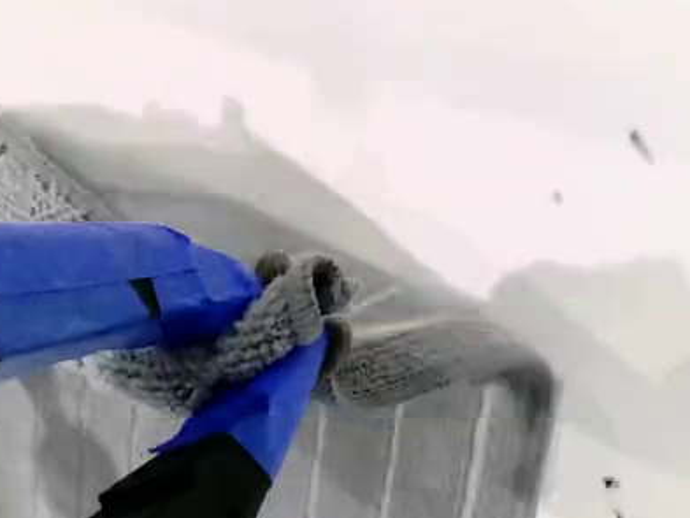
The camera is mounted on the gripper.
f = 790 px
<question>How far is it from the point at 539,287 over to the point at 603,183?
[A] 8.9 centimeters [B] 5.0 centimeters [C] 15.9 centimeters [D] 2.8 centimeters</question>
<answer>D</answer>
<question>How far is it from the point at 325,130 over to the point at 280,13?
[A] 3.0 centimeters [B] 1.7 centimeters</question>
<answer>A</answer>
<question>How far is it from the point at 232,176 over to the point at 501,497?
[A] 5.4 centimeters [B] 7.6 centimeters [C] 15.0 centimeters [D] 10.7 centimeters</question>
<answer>D</answer>
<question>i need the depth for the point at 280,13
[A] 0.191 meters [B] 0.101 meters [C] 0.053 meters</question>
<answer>A</answer>
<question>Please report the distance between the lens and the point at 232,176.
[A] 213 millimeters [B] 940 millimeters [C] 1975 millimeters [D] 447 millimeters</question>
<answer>A</answer>
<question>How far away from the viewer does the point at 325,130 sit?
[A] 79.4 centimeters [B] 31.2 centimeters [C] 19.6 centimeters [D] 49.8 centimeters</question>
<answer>C</answer>
